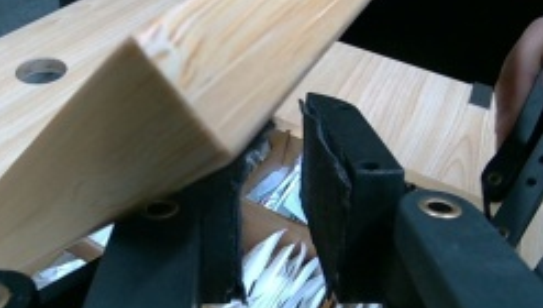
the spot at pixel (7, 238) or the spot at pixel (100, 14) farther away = The spot at pixel (100, 14)
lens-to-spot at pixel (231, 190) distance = 8.4 cm
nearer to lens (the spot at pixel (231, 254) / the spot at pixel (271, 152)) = The spot at pixel (231, 254)
